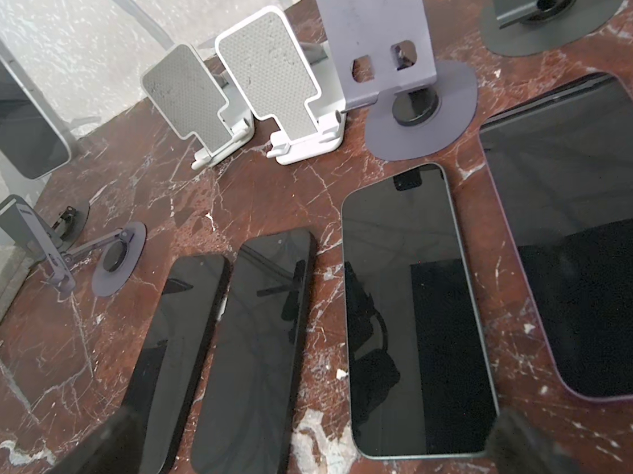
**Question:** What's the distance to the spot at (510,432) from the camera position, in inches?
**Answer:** 3.5

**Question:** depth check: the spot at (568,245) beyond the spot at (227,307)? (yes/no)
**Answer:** no

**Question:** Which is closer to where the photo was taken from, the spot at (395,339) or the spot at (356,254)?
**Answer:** spot at (395,339)

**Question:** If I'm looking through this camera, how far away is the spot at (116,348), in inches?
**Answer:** 13.9

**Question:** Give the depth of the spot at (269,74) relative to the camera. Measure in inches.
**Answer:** 11.1

